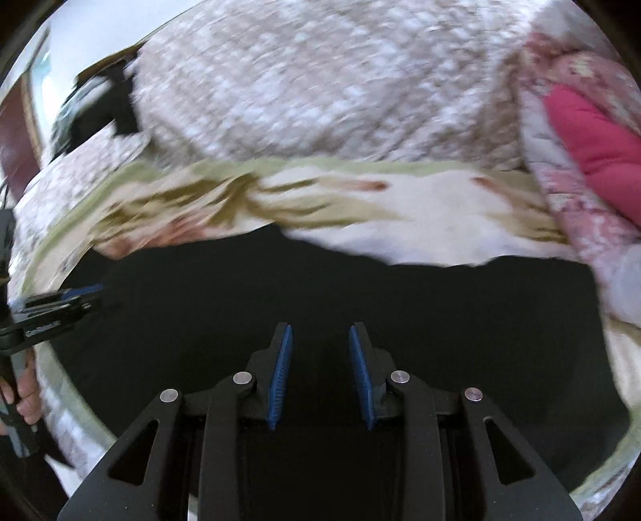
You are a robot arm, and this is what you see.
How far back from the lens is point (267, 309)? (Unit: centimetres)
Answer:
16.7 cm
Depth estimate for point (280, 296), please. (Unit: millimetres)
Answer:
175 mm
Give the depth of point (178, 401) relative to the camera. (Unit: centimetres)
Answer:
6.4 cm
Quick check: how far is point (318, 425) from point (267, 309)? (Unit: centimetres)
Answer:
8.5 cm
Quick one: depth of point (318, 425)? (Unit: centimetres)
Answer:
11.6 cm
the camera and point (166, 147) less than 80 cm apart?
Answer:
yes
